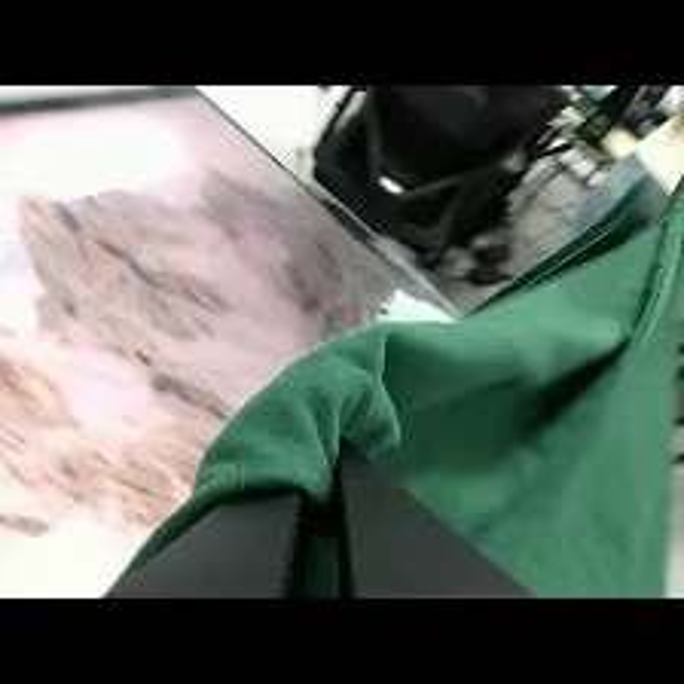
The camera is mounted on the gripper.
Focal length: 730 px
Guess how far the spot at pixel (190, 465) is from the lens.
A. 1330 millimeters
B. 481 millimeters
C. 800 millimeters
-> C.
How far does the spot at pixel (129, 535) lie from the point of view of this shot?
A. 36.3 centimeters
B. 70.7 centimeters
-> B.
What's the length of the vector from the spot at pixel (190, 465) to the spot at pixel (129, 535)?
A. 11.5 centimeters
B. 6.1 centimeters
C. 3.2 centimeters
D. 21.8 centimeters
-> A.
